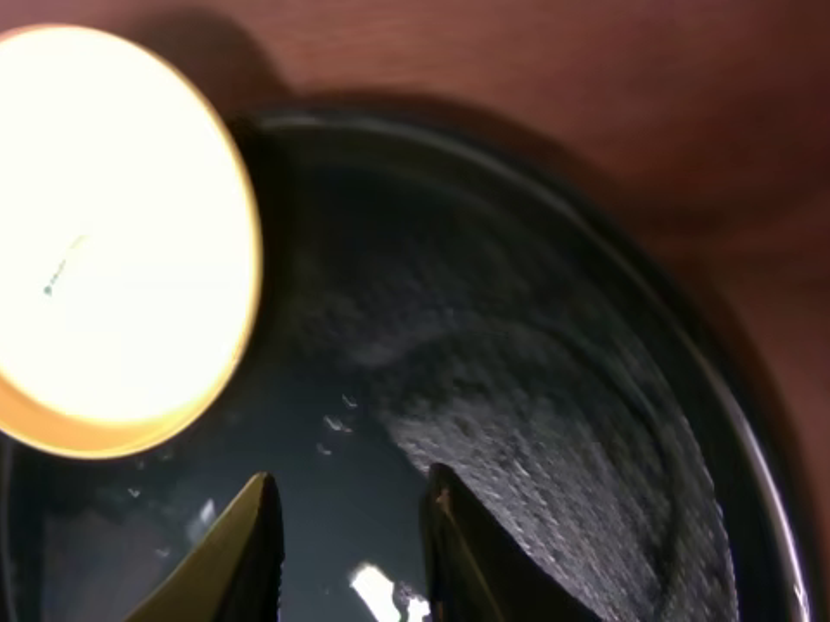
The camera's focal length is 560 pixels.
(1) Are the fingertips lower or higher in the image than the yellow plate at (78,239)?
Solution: Lower
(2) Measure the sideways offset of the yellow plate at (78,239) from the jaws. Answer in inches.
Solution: Left: 4.8 in
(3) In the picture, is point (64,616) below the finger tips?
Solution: Yes
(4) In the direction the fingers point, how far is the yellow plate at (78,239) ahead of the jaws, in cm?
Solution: 17.7 cm
